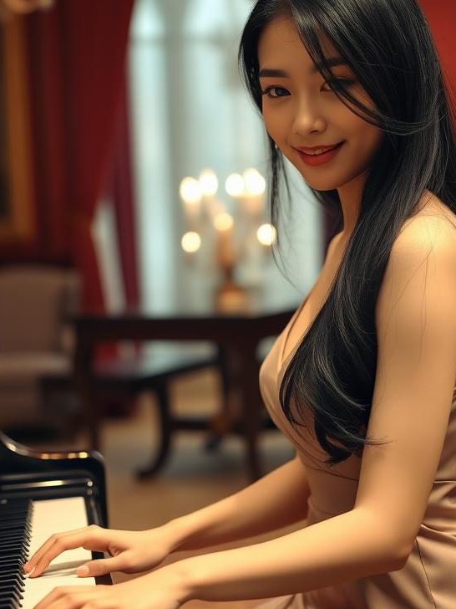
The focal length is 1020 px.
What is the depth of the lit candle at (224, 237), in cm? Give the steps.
Endpoints: (222, 210), (226, 267)
Actual size ≈ 33.0 cm
Size in pixels = √((226 - 222)² + (267 - 210)²) = 57 px
Depth = focal length × actual size / size in pixels = 1020 × 33.0 / 57 = 590.5 cm
